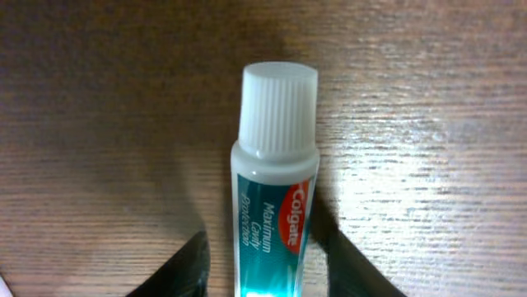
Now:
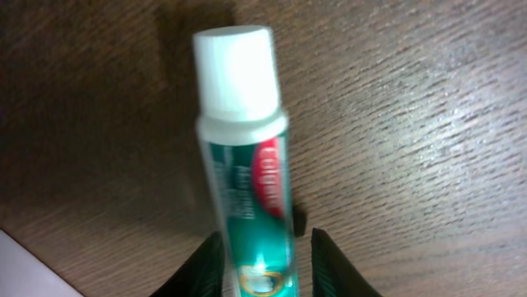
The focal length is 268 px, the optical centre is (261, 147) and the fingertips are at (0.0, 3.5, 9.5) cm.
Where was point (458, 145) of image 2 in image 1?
[422, 211]
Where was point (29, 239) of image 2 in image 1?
out of view
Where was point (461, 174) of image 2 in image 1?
[411, 238]
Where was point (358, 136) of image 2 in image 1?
[346, 164]
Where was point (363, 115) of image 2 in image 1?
[361, 146]
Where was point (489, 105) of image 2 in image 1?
[463, 187]
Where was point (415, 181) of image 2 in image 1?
[372, 228]
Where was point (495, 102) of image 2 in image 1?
[469, 187]
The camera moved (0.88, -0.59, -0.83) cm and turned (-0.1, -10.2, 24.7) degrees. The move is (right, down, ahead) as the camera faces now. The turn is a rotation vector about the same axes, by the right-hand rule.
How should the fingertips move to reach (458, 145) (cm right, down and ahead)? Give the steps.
Same point in image 1: (422, 211)
Lens distortion: small
Without the rotation = (422, 211) rotated by (0.1, 10.2, -24.7) degrees = (509, 125)
Disparity in x = 509 − 458 = 51 px
Pixels from centre = 509 − 261 = 248 px
Depth = (focal length × move right − pixels from centre × move ahead) / disparity = (268 × 0.88 − 248 × (-0.83)) / 51 = (235.84 − (-205.84)) / 51 = 441.68 / 51 = 8.7 cm
Right of the camera = (x − centre x) × depth / focal length = (458 − 261) × 8.7 / 268 = 6.4 cm
Down from the camera = (y − centre y) × depth / focal length = (145 − 147) × 8.7 / 268 = -0.1 cm
Offset = (right, down, depth) − fingertips = (6.4, -0.1, 8.7) − (0.0, 3.5, 9.5) = (6.4, -3.6, -0.8) cm
If I closed now, would that point be between the fingertips? no
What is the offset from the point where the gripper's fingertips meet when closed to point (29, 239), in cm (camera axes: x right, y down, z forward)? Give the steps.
Same point in image 1: out of view, so can't triangulate
Estimated depth ≈ 10.4 cm
Right of the camera = (x − centre x) × depth / focal length = (29 − 261) × 10.4 / 268 = -9.0 cm
Down from the camera = (y − centre y) × depth / focal length = (239 − 147) × 10.4 / 268 = 3.6 cm
Offset = (right, down, depth) − fingertips = (-9.0, 3.6, 10.4) − (0.0, 3.5, 9.5) = (-9.0, 0.1, 0.9) cm
If I closed now, would that point be between the fingertips? no
